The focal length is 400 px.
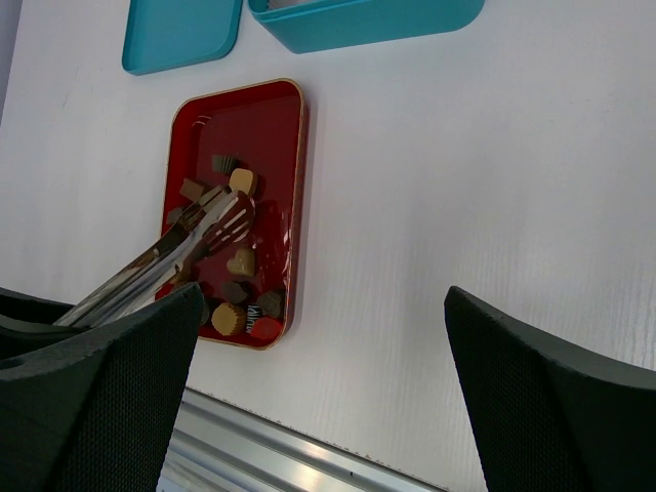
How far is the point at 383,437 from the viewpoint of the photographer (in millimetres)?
298

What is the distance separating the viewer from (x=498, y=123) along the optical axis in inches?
11.01

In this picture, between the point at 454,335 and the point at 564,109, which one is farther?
the point at 564,109

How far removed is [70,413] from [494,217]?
0.262 m

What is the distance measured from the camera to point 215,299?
39.0 centimetres

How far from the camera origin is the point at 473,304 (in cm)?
12.3

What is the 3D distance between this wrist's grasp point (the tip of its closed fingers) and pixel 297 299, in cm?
20.1

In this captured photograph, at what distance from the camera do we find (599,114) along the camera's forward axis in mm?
250

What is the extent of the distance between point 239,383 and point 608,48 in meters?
0.381

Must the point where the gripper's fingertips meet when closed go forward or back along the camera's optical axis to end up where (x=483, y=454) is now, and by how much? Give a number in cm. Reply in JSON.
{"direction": "back", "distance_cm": 3.6}

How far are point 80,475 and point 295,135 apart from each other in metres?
0.320

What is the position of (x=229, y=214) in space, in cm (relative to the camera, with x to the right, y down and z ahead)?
(-8.9, -2.7, 35.5)

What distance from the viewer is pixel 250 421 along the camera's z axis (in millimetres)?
358

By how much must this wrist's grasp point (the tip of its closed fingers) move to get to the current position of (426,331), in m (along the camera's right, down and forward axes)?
(0.073, 0.044, 0.141)

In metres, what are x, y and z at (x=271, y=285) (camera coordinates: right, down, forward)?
(-0.052, 0.036, 0.359)

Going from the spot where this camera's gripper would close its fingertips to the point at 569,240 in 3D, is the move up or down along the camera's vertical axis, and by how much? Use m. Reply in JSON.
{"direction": "up", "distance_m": 0.021}

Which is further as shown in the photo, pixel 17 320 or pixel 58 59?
pixel 58 59

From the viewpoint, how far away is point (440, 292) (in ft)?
0.944

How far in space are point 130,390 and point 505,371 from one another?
3.63 inches

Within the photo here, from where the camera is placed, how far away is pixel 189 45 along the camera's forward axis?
453 millimetres

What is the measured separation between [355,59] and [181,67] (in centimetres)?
22.6

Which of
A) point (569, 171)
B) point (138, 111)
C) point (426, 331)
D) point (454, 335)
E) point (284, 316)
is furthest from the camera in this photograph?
point (138, 111)

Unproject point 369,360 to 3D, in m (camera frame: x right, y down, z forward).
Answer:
(0.031, 0.088, 0.309)

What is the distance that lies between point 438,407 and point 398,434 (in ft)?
0.123

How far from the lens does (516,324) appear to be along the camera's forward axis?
10.5cm

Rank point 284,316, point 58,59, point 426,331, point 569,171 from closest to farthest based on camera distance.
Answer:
point 569,171 → point 426,331 → point 284,316 → point 58,59

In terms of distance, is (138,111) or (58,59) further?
(58,59)
